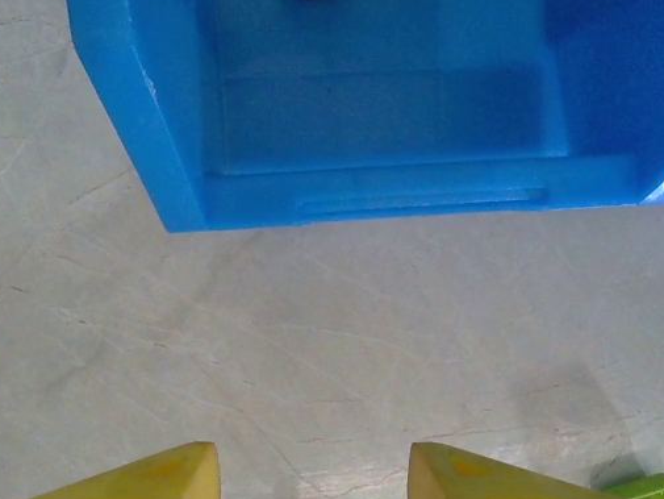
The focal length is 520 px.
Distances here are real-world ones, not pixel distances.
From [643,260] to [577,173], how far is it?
0.295ft

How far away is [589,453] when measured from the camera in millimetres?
226

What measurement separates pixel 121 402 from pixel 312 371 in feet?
0.259

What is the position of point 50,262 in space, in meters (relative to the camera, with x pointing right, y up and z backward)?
(-0.110, -0.005, -0.197)

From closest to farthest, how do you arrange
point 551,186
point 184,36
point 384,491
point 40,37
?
point 184,36
point 551,186
point 40,37
point 384,491

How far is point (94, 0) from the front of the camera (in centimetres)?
8.7

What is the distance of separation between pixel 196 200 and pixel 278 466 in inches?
5.16

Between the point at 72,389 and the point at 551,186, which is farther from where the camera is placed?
the point at 72,389

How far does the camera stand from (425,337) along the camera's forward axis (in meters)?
0.214

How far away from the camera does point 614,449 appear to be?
22.7 centimetres

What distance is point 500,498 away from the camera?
6.9 cm

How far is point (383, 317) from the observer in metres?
0.212

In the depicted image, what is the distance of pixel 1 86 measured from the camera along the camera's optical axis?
19.0cm

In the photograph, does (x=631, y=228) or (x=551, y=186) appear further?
(x=631, y=228)

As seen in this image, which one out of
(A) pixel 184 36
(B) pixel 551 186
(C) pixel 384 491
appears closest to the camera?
(A) pixel 184 36

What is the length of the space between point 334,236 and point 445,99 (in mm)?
68

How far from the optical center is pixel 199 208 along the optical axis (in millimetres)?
137

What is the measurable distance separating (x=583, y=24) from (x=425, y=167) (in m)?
0.083

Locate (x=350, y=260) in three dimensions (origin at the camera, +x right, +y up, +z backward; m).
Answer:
(0.007, -0.004, -0.208)

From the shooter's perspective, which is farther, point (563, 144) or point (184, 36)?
point (563, 144)

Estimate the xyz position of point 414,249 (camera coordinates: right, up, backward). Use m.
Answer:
(0.033, 0.000, -0.211)

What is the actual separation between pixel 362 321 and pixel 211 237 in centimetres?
7.0

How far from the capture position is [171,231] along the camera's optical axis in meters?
0.146
